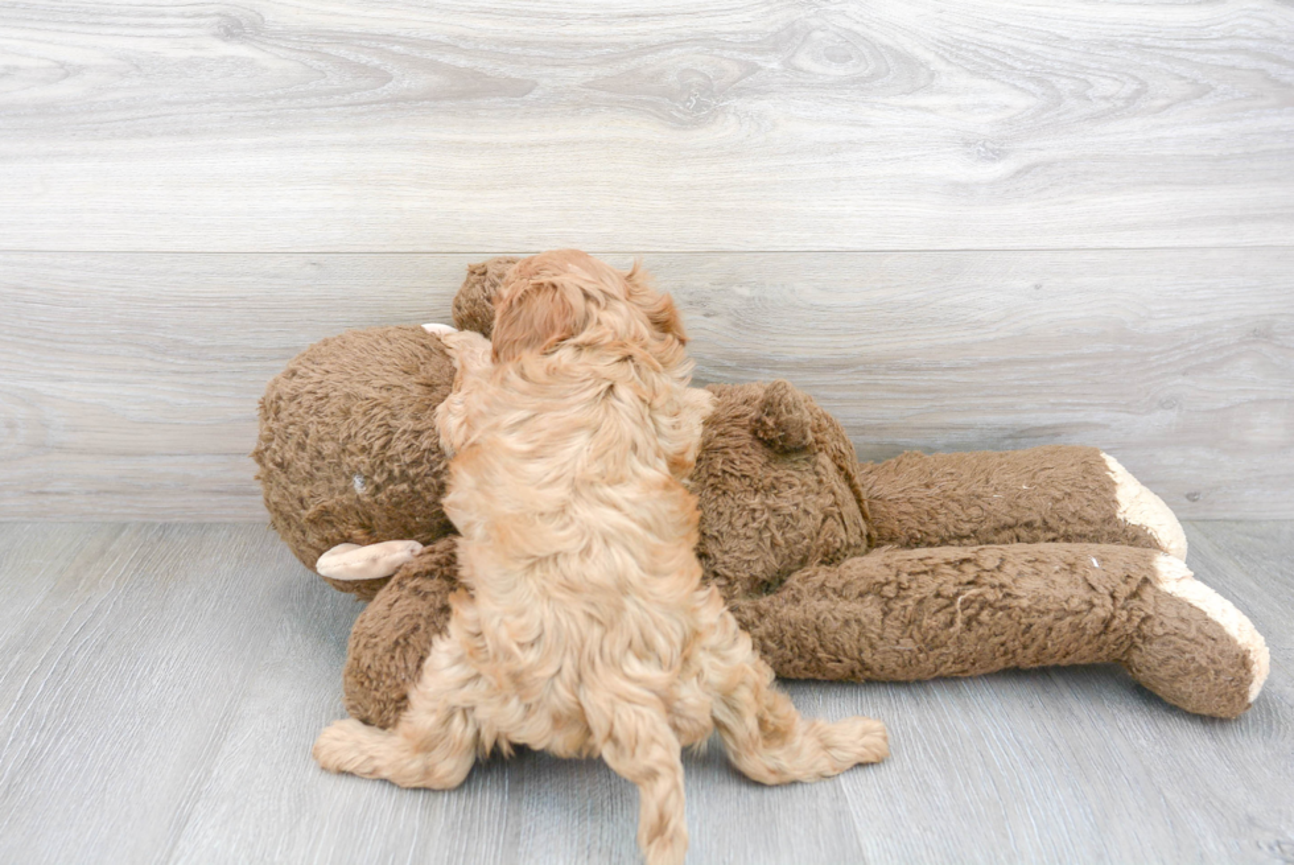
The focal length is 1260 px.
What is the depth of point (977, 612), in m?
0.702
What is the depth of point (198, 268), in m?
0.819
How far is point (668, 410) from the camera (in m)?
0.643
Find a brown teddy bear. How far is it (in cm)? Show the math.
Location: (767, 536)
Edge pixels: (260, 457), (1243, 616)
Size in the image = √((1243 - 260)² + (616 - 457)²) = 996 px
Physical size ≈ 56.0 cm
Depth = focal length × physical size / size in the image = 1260 × 56.0 / 996 = 70.8 cm
